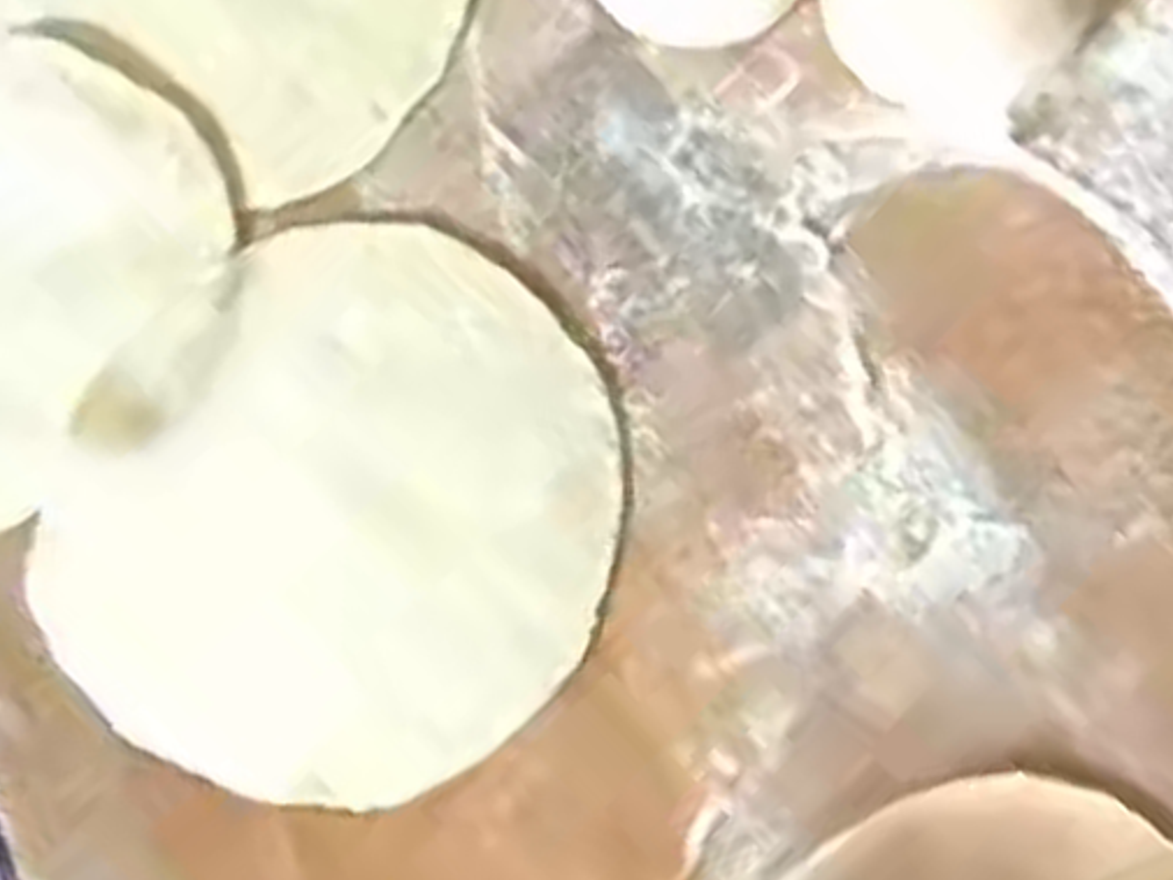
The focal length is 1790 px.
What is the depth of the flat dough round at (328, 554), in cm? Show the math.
Edges: (534, 292), (144, 753)
Actual size ≈ 15.3 cm
Size in pixels = sqrt((534 - 144)^2 + (753 - 292)^2) = 604 px
Distance from the camera = focal length * actual size / size in pixels = 1790 * 15.3 / 604 = 45.3 cm
